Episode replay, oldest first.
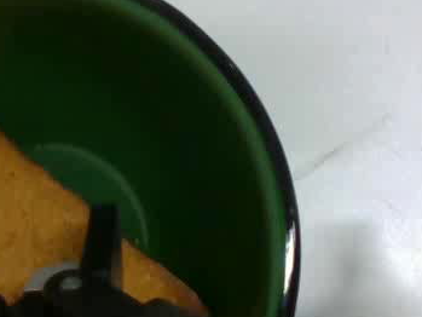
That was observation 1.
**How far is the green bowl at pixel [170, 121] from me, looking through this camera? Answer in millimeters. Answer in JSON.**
{"result_mm": 230}

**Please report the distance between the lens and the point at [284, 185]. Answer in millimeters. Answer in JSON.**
{"result_mm": 208}

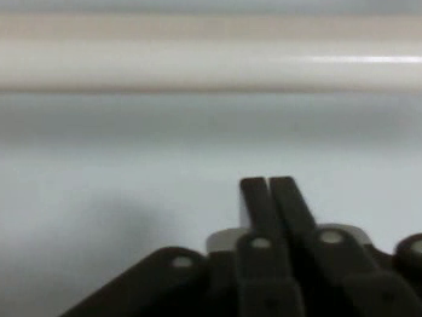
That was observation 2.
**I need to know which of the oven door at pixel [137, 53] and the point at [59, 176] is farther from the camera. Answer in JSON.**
{"result": "point at [59, 176]"}

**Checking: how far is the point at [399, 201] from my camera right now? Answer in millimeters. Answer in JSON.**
{"result_mm": 293}

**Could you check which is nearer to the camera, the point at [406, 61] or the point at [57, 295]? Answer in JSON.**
{"result": "point at [406, 61]"}

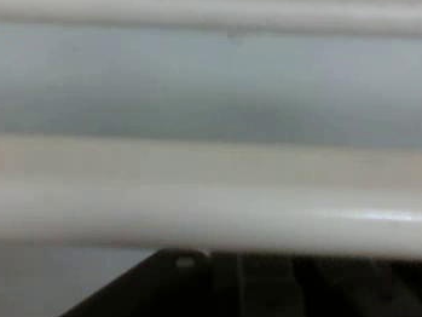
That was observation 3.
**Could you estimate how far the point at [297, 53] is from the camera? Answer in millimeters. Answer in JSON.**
{"result_mm": 247}

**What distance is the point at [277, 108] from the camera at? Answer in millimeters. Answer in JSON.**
{"result_mm": 246}

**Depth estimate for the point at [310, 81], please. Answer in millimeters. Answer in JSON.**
{"result_mm": 247}

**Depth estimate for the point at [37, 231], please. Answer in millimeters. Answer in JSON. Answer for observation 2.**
{"result_mm": 268}

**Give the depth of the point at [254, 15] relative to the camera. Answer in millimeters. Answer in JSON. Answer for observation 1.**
{"result_mm": 271}

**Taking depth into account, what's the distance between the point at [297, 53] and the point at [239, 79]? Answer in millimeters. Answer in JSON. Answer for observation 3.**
{"result_mm": 21}

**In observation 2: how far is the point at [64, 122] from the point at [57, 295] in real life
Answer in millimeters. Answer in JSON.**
{"result_mm": 65}

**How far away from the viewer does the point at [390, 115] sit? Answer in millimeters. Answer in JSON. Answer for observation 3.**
{"result_mm": 250}

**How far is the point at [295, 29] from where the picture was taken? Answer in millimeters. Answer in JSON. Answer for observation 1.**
{"result_mm": 272}

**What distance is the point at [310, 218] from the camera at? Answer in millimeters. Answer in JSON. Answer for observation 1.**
{"result_mm": 257}

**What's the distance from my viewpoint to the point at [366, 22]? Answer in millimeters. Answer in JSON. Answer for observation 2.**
{"result_mm": 182}

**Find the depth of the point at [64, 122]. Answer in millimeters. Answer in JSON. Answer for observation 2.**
{"result_mm": 277}

